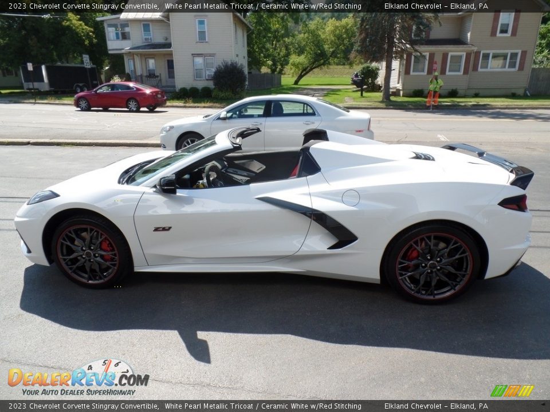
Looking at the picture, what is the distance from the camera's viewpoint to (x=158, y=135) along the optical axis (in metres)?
12.6

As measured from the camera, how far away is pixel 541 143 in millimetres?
10961

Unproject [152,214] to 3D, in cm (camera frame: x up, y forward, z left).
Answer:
(-8, 337, 106)

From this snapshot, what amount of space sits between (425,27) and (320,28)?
39.8 m

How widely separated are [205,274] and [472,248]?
2.46m

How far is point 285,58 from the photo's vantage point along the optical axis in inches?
2143

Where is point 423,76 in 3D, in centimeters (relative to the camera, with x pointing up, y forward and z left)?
(1000, 3011, -1151)

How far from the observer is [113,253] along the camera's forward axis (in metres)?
3.52

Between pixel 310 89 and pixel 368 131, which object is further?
pixel 310 89

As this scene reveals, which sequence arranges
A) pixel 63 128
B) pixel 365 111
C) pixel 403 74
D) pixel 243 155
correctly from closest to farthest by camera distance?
1. pixel 243 155
2. pixel 63 128
3. pixel 365 111
4. pixel 403 74

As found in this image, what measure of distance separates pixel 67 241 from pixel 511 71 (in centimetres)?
3491

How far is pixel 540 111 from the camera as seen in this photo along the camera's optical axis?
20.3 metres

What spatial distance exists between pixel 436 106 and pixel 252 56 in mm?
26392

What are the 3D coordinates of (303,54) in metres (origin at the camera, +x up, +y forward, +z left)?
(23.61, 60.38, -4.40)

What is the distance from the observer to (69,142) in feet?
36.1

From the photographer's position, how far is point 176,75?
31.5 metres

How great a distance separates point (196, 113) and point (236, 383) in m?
19.8

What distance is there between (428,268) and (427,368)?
2.82ft

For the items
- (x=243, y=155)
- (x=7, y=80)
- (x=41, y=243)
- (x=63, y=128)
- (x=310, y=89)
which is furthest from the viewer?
(x=7, y=80)

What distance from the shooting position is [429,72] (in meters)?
29.9

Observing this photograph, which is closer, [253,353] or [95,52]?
[253,353]

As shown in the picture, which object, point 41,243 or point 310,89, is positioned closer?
point 41,243

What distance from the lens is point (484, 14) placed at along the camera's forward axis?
28.8m
